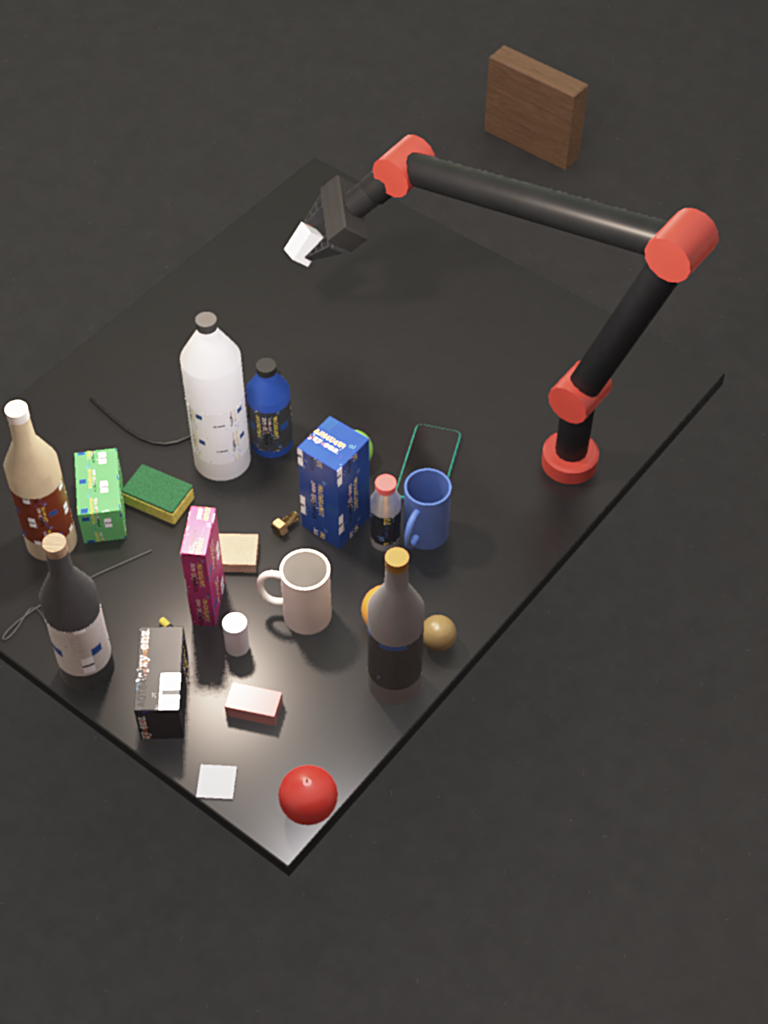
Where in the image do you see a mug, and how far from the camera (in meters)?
(299, 601), 2.227 meters

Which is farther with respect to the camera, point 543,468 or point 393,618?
point 543,468

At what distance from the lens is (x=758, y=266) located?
3852mm

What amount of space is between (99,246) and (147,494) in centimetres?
163.8

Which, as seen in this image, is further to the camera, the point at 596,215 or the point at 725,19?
the point at 725,19

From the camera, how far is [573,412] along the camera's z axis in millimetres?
2338

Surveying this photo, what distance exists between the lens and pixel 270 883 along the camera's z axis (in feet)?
9.401

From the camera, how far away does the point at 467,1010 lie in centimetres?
272.4

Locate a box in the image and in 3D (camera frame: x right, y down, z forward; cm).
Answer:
(239, 552), at (-21.5, 6.0, 235.6)

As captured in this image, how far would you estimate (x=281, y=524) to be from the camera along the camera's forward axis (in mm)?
2383

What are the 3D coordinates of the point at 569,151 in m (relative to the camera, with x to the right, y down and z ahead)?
(0.471, -0.916, 4.021)

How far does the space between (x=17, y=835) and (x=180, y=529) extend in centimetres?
85.0

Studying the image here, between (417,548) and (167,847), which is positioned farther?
(167,847)

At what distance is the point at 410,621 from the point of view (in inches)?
81.59

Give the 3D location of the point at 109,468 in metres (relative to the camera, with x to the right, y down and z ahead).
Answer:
(-0.414, -0.066, 2.388)

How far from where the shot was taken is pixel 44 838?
2.917 meters

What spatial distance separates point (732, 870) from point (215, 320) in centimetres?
142.4

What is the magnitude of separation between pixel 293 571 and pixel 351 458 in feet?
0.599

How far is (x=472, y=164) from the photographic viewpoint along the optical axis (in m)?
4.077
